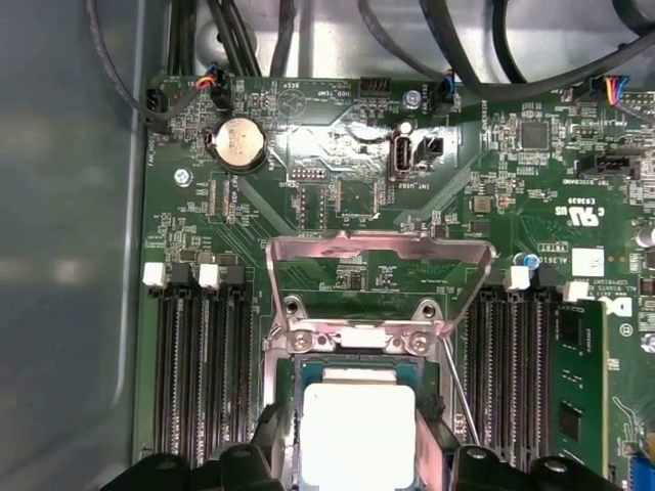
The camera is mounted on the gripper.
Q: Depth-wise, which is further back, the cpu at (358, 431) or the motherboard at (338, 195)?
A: The motherboard.
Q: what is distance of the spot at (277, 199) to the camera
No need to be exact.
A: 17cm.
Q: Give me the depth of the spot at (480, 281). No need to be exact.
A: 16cm.
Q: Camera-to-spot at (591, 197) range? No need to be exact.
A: 17cm.
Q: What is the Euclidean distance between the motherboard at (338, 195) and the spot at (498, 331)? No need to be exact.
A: 9cm.
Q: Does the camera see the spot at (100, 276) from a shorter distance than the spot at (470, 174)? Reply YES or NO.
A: YES.
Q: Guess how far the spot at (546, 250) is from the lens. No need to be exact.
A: 17cm.
